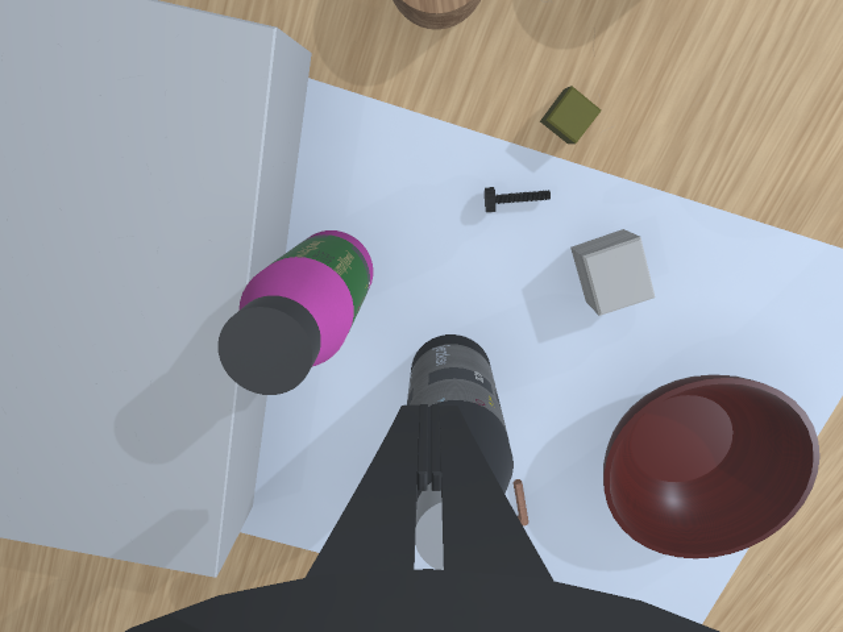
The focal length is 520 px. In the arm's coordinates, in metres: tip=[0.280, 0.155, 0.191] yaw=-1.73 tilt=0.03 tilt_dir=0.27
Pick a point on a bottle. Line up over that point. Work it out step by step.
Bottle: pixel (472, 389)
Where the gripper would land: (433, 278)
Error right in the image ≈ 0.017 m
Error up in the image ≈ -0.033 m
Image right, in the arm's axes = (cos(yaw), sin(yaw)) = (cos(-1.73), sin(-1.73)) = (-0.159, -0.987)
Image up, in the arm's axes = (-sin(yaw), cos(yaw)) = (0.987, -0.159)
Move = error right * image right + error up * image up = 0.017 * (-0.159, -0.987) + (-0.033) * (0.987, -0.159) = (-0.035, -0.012) m
Target = tip + move = (0.280, 0.155) + (-0.035, -0.012) = (0.245, 0.143) m
Distance to move = sqrt((-0.035)^2 + (-0.012)^2) = 0.037 m
Lined up to begin with (within 0.02 m)? 0.037 >= 0.02, so no
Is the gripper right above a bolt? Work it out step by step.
Bolt: pixel (511, 198)
Where the gripper would land: (433, 278)
Error right in the image ≈ 0.038 m
Error up in the image ≈ 0.042 m
Image right, in the arm's axes = (cos(yaw), sin(yaw)) = (cos(-1.73), sin(-1.73)) = (-0.159, -0.987)
Image up, in the arm's axes = (-sin(yaw), cos(yaw)) = (0.987, -0.159)
Move = error right * image right + error up * image up = 0.038 * (-0.159, -0.987) + 0.042 * (0.987, -0.159) = (0.035, -0.044) m
Target = tip + move = (0.280, 0.155) + (0.035, -0.044) = (0.315, 0.111) m
Distance to move = sqrt(0.035^2 + (-0.044)^2) = 0.056 m
Lined up (within 0.02 m)? 0.056 >= 0.02, so no
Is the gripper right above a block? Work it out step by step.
Block: pixel (613, 271)
Where the gripper would land: (433, 278)
Error right in the image ≈ 0.084 m
Error up in the image ≈ 0.009 m
Image right, in the arm's axes = (cos(yaw), sin(yaw)) = (cos(-1.73), sin(-1.73)) = (-0.159, -0.987)
Image up, in the arm's axes = (-sin(yaw), cos(yaw)) = (0.987, -0.159)
Move = error right * image right + error up * image up = 0.084 * (-0.159, -0.987) + 0.009 * (0.987, -0.159) = (-0.004, -0.084) m
Target = tip + move = (0.280, 0.155) + (-0.004, -0.084) = (0.276, 0.071) m
Distance to move = sqrt((-0.004)^2 + (-0.084)^2) = 0.084 m
Lined up (within 0.02 m)? 0.084 >= 0.02, so no
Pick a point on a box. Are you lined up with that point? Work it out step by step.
Box: pixel (136, 269)
Where the gripper would land: (433, 278)
Error right in the image ≈ -0.123 m
Error up in the image ≈ 0.018 m
Image right, in the arm's axes = (cos(yaw), sin(yaw)) = (cos(-1.73), sin(-1.73)) = (-0.159, -0.987)
Image up, in the arm's axes = (-sin(yaw), cos(yaw)) = (0.987, -0.159)
Move = error right * image right + error up * image up = -0.123 * (-0.159, -0.987) + 0.018 * (0.987, -0.159) = (0.037, 0.119) m
Target = tip + move = (0.280, 0.155) + (0.037, 0.119) = (0.317, 0.274) m
Distance to move = sqrt(0.037^2 + 0.119^2) = 0.125 m
Lined up (within 0.02 m)? 0.125 >= 0.02, so no
